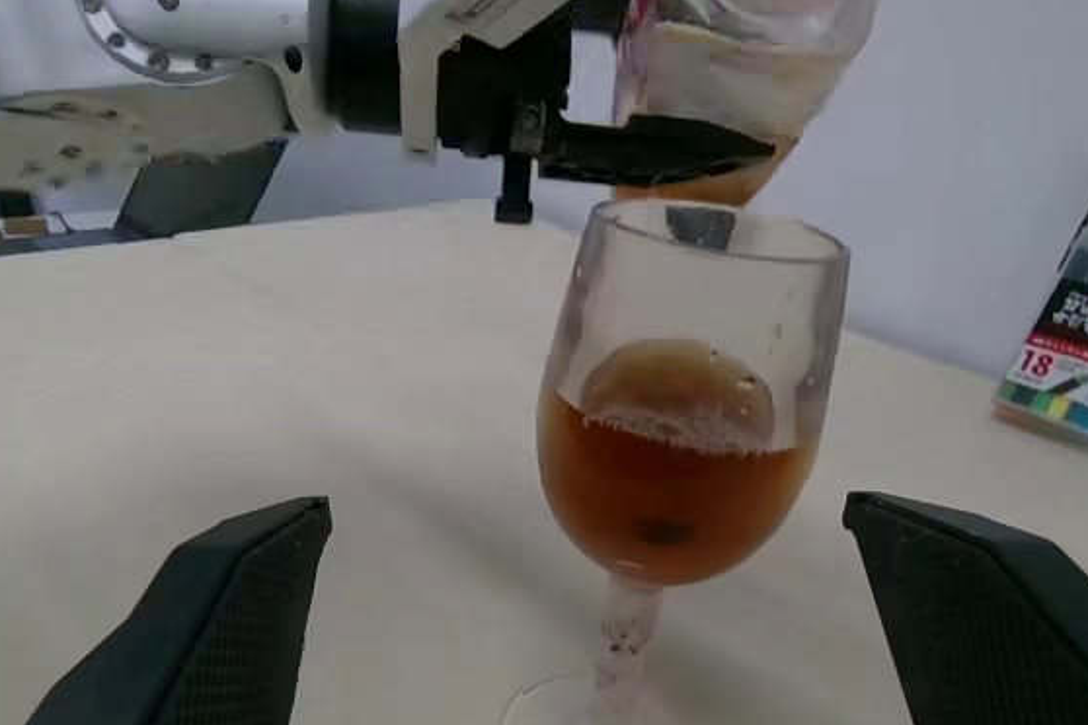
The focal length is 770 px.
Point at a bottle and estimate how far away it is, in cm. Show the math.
Pixel: (745, 57)
Edges: (615, 93), (829, 93)
Span in pixels = 829 - 615 = 214 px
Real span ≈ 6.3 cm
Depth = focal length · real span / span in pixels = 770 · 6.3 / 214 = 22.7 cm
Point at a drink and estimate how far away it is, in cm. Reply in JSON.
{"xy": [667, 478], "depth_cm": 18.2}
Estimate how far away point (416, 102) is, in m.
0.23
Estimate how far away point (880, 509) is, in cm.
9.8
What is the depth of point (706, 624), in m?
0.31
